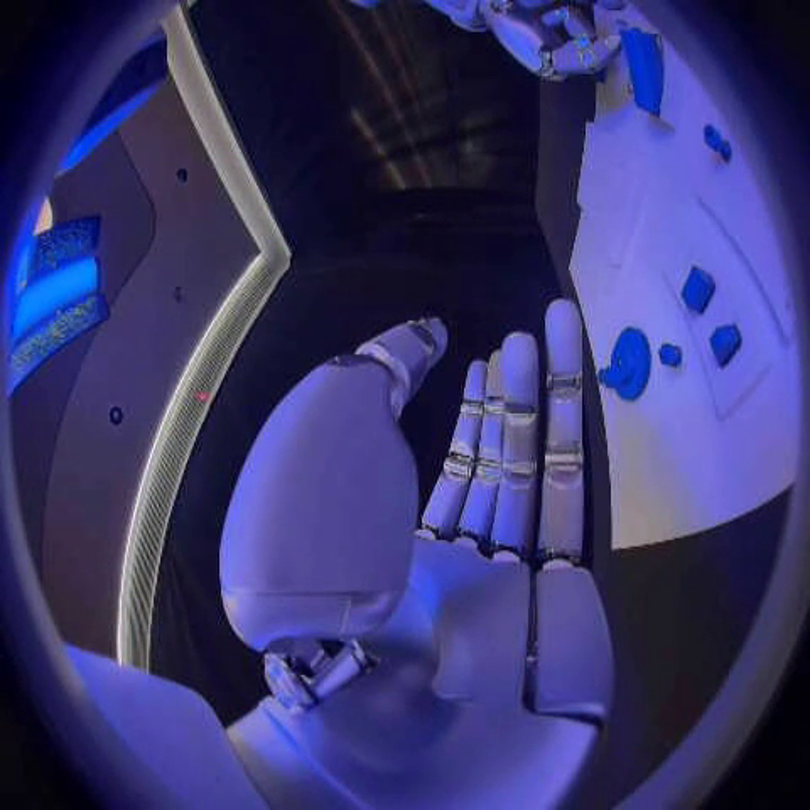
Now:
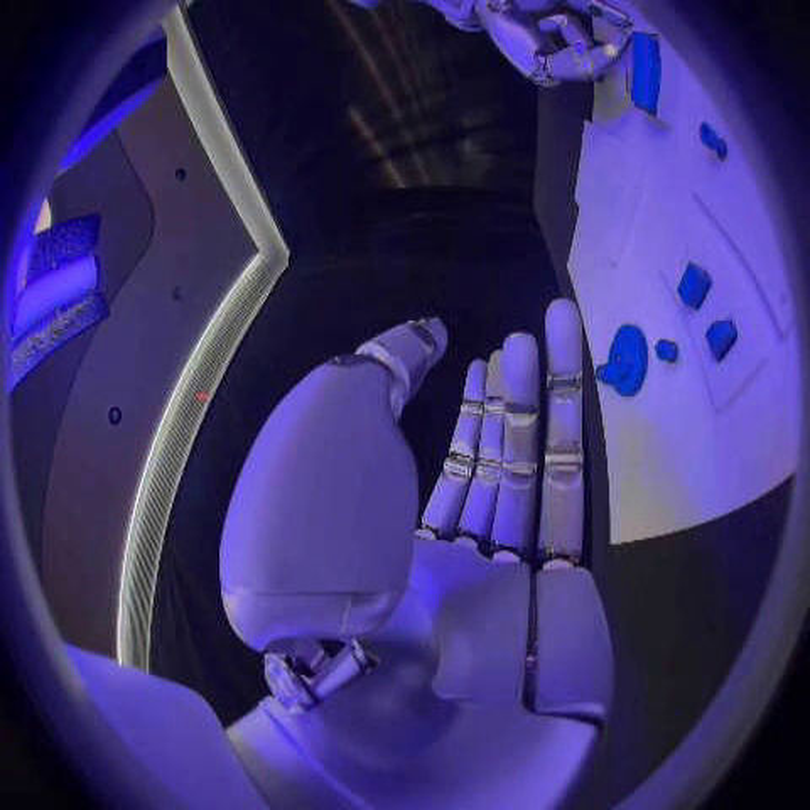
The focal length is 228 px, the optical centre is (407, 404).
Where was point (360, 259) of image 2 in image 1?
[361, 259]
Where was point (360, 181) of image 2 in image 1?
[361, 182]
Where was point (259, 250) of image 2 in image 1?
[260, 251]
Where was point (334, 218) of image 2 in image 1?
[336, 219]
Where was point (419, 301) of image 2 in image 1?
[420, 302]
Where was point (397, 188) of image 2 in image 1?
[398, 189]
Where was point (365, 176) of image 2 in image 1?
[366, 177]
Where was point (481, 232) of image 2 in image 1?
[483, 232]
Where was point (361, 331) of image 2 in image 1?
[362, 331]
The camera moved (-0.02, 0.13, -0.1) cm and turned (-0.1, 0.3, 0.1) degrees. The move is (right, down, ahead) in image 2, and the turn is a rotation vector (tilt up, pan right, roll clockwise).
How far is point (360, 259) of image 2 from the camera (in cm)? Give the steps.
Same point in image 1: (361, 259)
Lens distortion: too large to triangulate
Depth ~ 107.7 cm
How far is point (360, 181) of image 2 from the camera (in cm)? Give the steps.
Same point in image 1: (361, 182)
Lens distortion: too large to triangulate
Depth ~ 97.1 cm
